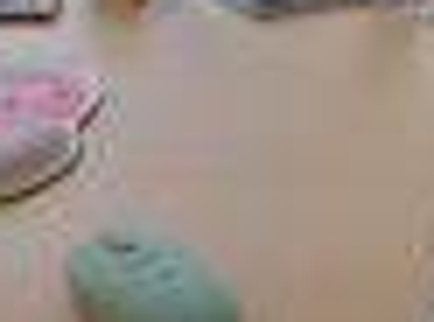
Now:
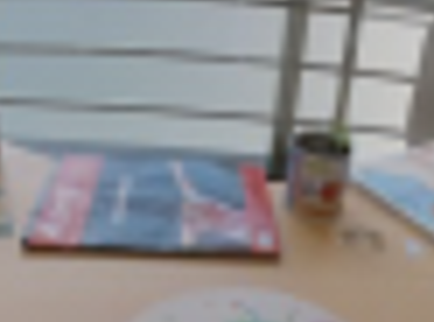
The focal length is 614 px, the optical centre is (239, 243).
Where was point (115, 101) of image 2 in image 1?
out of view
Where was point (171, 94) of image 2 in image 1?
out of view
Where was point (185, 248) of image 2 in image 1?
out of view
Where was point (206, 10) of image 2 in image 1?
out of view
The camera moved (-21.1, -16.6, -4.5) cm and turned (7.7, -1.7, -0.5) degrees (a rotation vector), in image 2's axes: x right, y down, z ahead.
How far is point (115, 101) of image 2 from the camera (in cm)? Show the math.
Same point in image 1: out of view, so can't triangulate
Depth ~ 211.5 cm
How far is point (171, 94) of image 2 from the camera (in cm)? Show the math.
Same point in image 1: out of view, so can't triangulate
Depth ~ 209.8 cm
